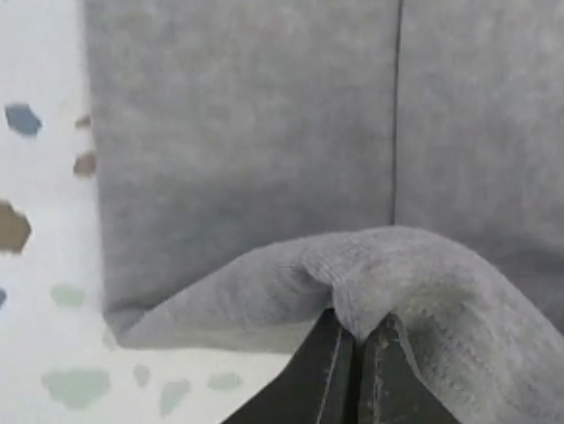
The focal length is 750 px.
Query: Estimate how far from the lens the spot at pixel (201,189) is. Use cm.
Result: 23.6 cm
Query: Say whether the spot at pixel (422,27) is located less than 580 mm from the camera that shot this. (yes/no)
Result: yes
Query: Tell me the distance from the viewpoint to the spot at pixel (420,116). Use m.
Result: 0.245 m
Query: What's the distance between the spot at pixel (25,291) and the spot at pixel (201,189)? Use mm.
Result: 59 mm
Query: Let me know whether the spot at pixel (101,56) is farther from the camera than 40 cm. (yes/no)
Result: no
